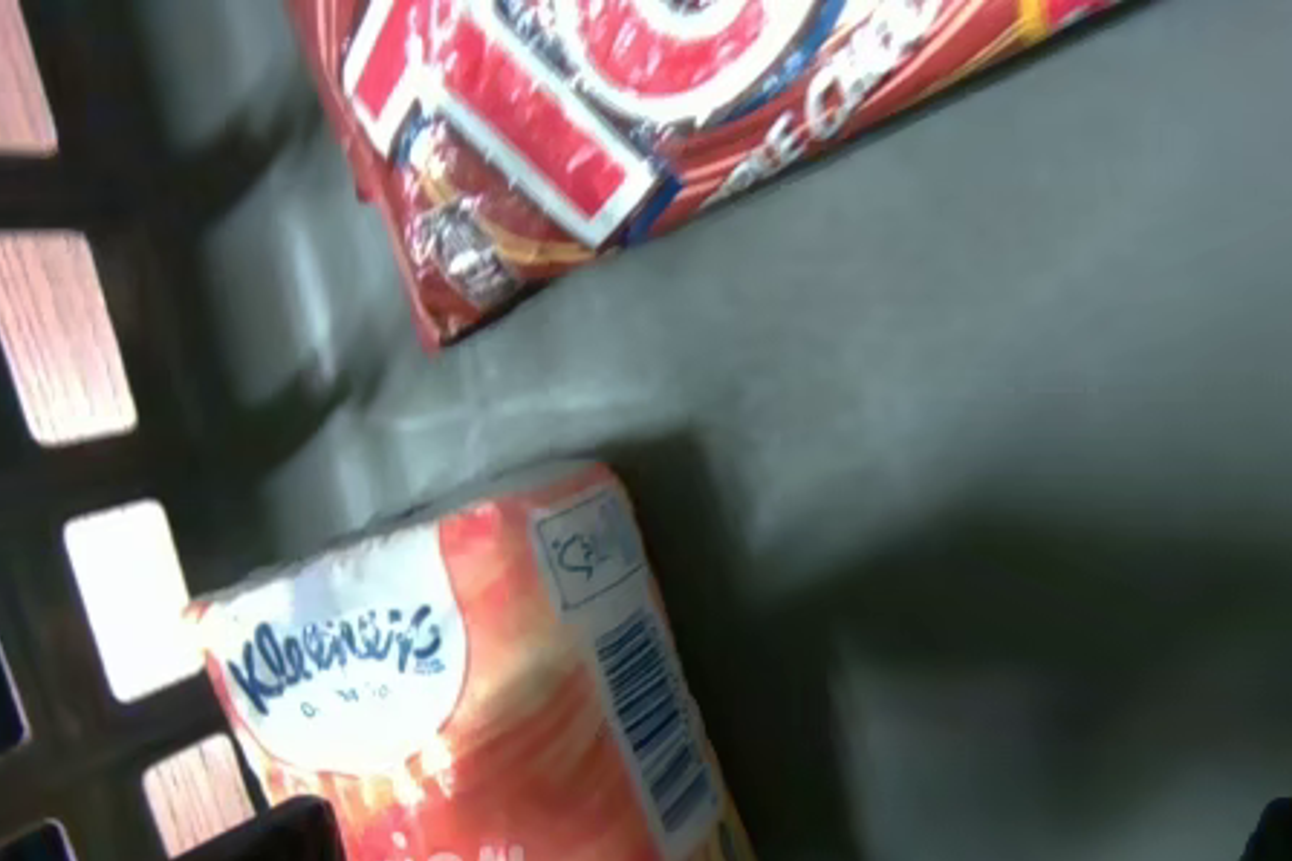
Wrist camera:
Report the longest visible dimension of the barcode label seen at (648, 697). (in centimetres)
2.7 centimeters
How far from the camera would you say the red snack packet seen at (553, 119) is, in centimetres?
10.0 centimeters
